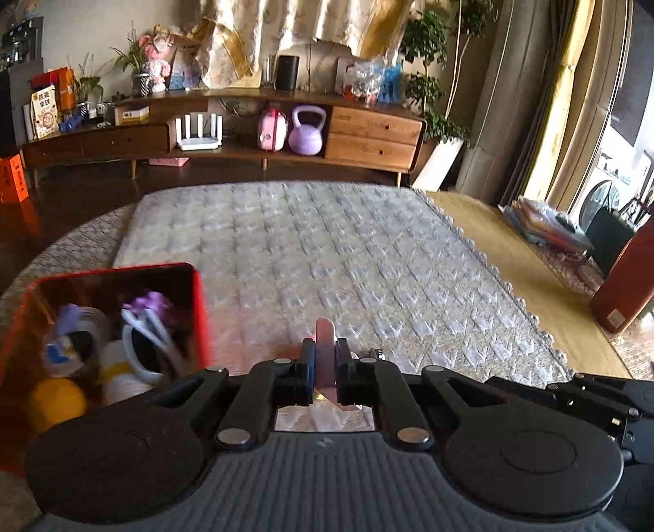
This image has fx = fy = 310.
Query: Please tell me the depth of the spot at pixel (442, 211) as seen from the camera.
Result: About 21.6 inches.
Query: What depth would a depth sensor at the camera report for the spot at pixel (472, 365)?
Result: About 11.2 inches.
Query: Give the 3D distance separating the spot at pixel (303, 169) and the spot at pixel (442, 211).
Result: About 53.4 inches.
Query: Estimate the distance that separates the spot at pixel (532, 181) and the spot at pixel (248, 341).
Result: About 69.6 inches.
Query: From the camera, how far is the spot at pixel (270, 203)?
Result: About 18.2 inches.
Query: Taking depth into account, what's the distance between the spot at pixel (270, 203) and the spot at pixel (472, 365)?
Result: About 14.2 inches.
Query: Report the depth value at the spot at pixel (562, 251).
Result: About 20.9 inches.
